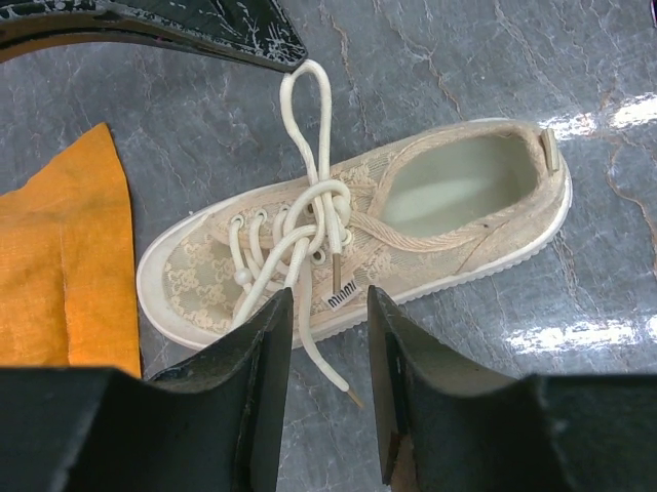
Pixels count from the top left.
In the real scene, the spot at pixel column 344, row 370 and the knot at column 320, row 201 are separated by 12.6 centimetres, point to point.
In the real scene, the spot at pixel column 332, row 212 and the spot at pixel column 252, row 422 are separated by 11.5 centimetres, point to point.
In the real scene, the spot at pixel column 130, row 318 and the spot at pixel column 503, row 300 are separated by 25.7 centimetres, point to point.
